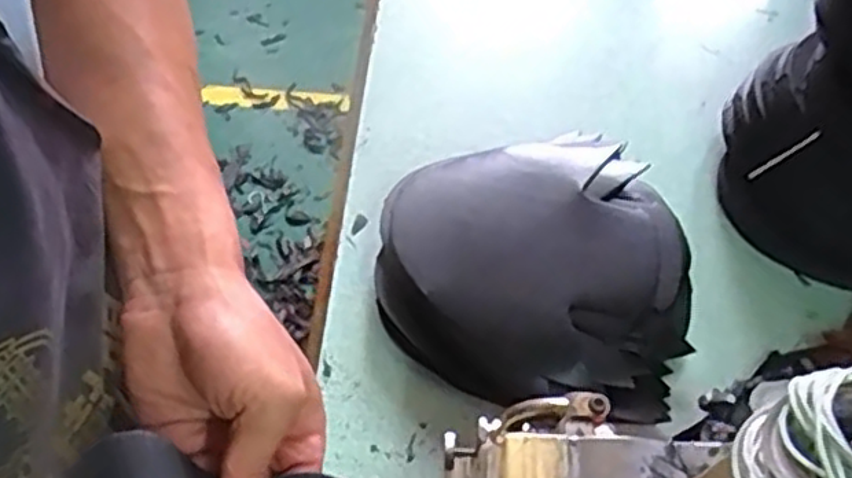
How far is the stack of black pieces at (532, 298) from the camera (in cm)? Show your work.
Edges: (374, 280), (690, 280)
Real size ≈ 24.1 cm
Size in the image = 690 − 374 = 316 px
Focal length ≈ 830 px
Distance from the camera = focal length × real size / size in the image = 830 × 24.1 / 316 = 63.3 cm
